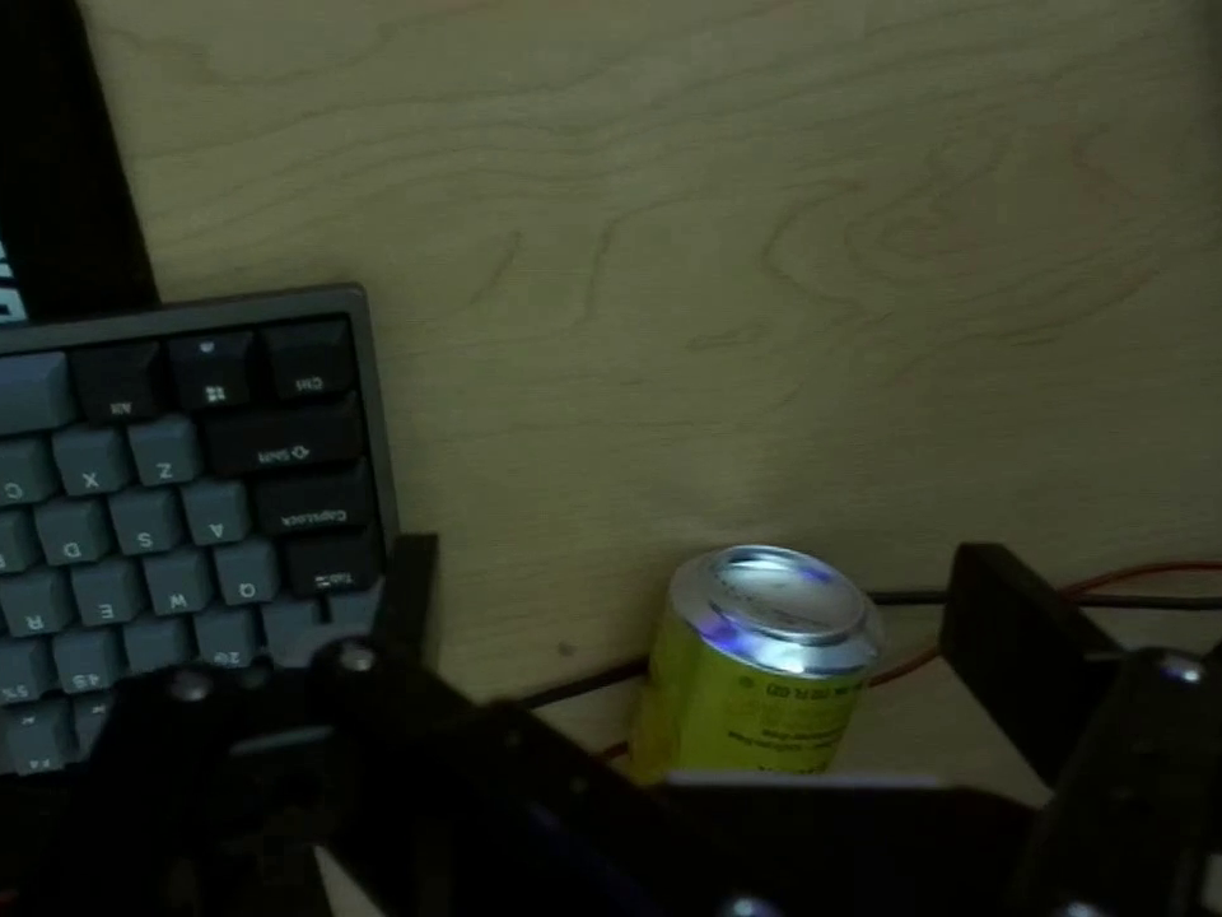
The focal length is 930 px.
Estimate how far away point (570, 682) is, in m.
0.34
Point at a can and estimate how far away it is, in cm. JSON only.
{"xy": [759, 688], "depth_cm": 27.0}
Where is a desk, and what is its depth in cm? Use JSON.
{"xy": [682, 294], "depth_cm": 28.5}
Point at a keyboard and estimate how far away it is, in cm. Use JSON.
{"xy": [45, 535], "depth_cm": 25.5}
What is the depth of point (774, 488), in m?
0.32
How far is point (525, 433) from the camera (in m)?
0.30
